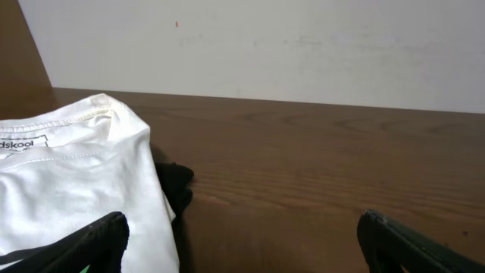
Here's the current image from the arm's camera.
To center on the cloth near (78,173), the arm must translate left.
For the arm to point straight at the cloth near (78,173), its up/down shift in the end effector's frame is 1.9 in down.
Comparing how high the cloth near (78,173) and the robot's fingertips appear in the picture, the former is higher.
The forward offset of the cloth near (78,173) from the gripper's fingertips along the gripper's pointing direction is 4.1 in.
